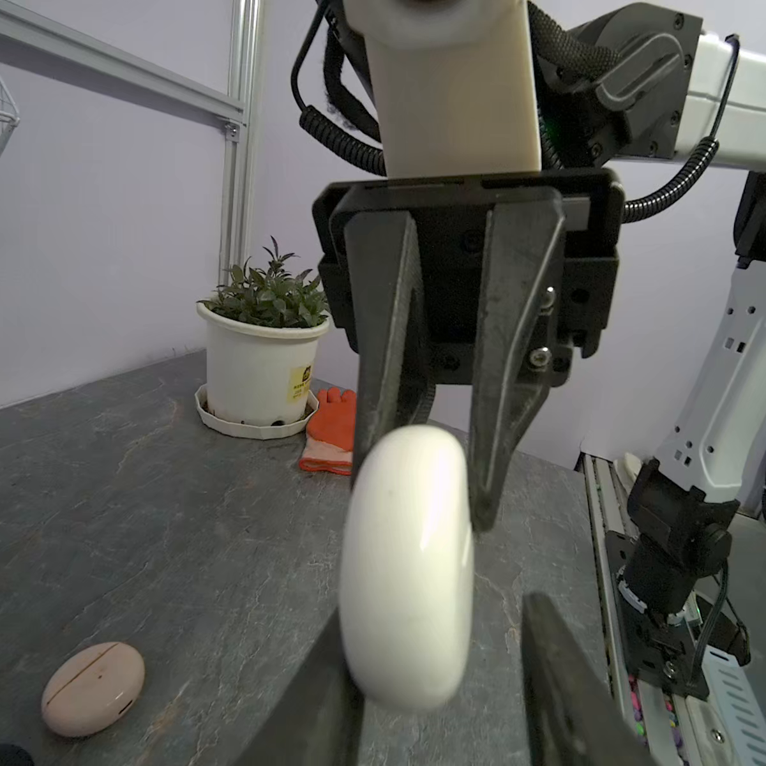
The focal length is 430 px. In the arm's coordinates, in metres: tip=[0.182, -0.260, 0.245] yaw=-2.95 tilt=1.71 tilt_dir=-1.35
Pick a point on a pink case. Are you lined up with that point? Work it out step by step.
Pink case: at (92, 688)
Going straight down, the gripper lands at: (433, 626)
Gap right in the picture ≈ -0.168 m
Gap up in the picture ≈ 0.119 m (measured in the arm's xy plane; from this camera angle, the point appears below the landing spot)
Picture right, in the arm's axes = (cos(yaw), sin(yaw)) = (cos(-2.95), sin(-2.95)) = (-0.982, -0.190)
Picture up, in the arm's axes = (-sin(yaw), cos(yaw)) = (0.190, -0.982)
Move = gap right × picture right + gap up × picture up = -0.168 × (-0.982, -0.190) + 0.119 × (0.190, -0.982) = (0.188, -0.085) m
Target = tip + move = (0.182, -0.260) + (0.188, -0.085) = (0.370, -0.345) m
Distance to move = √(0.188² + (-0.085)²) = 0.206 m
Lined up (within 0.02 m)? 0.206 ≥ 0.02, so no
